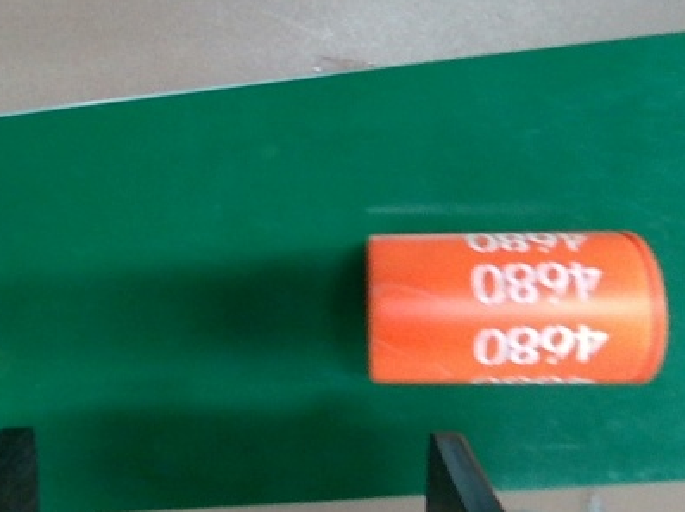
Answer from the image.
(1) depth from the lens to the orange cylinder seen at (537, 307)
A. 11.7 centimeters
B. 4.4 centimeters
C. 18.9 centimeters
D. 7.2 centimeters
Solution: C.
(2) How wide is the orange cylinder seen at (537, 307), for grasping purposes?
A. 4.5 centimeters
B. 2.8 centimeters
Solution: A.
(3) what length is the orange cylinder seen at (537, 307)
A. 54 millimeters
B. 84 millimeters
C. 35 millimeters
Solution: B.
